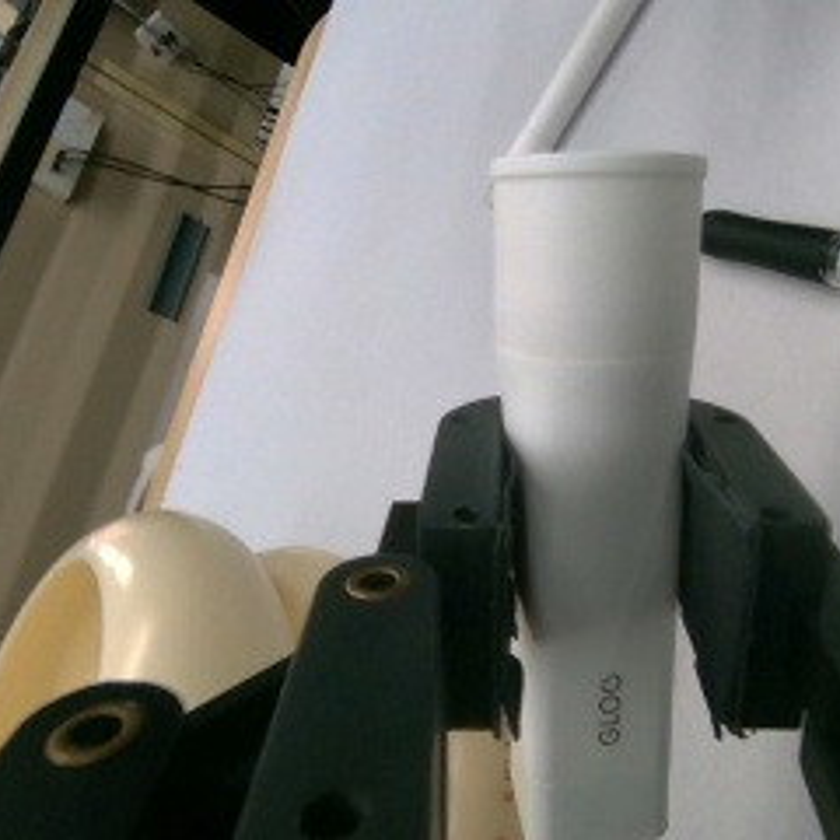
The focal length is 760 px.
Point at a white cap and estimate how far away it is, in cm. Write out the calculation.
Position in the image: (600, 260)
Edge pixels: (598, 152), (598, 358)
Size in pixels = 358 - 152 = 206 px
Actual size ≈ 2.1 cm
Distance = focal length * actual size / size in pixels = 760 * 2.1 / 206 = 7.7 cm
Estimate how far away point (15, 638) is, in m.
0.169
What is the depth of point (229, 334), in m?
0.431
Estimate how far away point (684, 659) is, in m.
0.163
